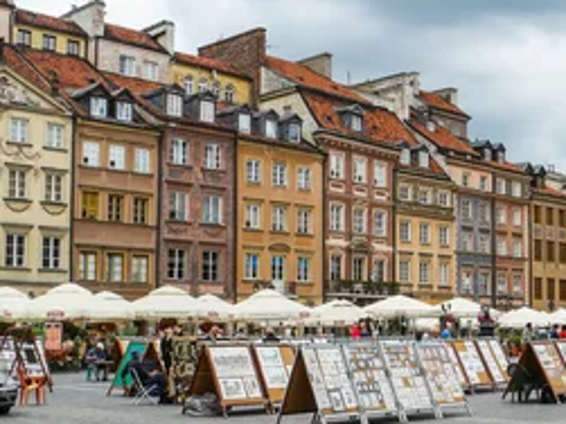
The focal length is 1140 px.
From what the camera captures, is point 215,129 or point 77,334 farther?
point 215,129

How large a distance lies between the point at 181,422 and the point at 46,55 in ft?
130

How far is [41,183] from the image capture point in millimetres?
51681

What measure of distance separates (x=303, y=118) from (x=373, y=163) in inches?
200

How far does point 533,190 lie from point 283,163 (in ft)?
79.7

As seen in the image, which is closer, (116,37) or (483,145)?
(116,37)

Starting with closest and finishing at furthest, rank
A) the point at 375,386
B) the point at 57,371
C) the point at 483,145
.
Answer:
the point at 375,386, the point at 57,371, the point at 483,145

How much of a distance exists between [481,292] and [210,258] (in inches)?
884

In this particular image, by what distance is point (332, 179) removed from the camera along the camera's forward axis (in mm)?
63151

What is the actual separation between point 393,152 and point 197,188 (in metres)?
14.5

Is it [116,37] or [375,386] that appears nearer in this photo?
[375,386]

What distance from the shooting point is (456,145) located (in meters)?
74.0

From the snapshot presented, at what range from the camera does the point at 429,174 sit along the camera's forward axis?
68674mm

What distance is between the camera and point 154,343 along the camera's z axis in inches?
1059

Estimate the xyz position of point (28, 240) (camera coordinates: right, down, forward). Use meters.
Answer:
(-11.00, 1.22, 50.99)

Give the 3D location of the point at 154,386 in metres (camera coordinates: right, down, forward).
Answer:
(-2.81, 3.86, 25.63)

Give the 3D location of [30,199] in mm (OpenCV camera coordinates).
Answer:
(-10949, -548, 51194)

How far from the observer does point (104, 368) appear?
35678 millimetres

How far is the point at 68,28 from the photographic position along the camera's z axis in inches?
2399

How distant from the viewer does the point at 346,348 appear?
20347mm

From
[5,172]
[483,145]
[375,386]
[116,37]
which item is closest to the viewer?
[375,386]

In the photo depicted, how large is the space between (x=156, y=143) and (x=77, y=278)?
777 centimetres

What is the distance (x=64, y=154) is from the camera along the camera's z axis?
52.5 metres
